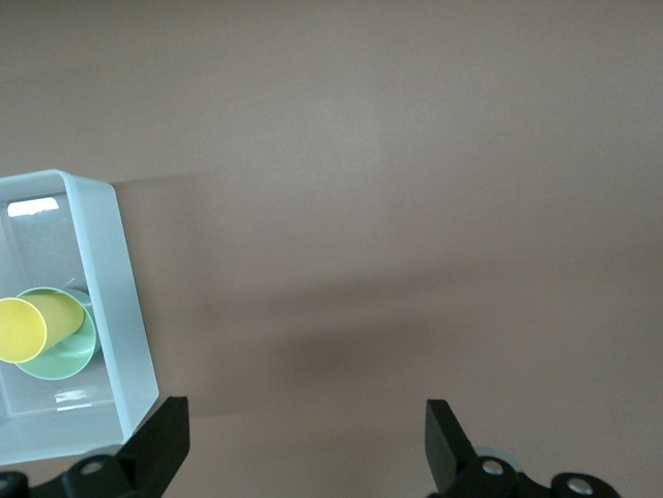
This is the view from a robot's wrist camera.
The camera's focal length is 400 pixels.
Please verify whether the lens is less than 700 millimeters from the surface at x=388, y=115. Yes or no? yes
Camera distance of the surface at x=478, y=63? approximately 487 millimeters
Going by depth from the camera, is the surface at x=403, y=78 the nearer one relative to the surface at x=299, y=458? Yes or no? yes
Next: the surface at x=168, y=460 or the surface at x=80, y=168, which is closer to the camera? the surface at x=168, y=460
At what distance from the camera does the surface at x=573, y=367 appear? approximately 542 millimeters
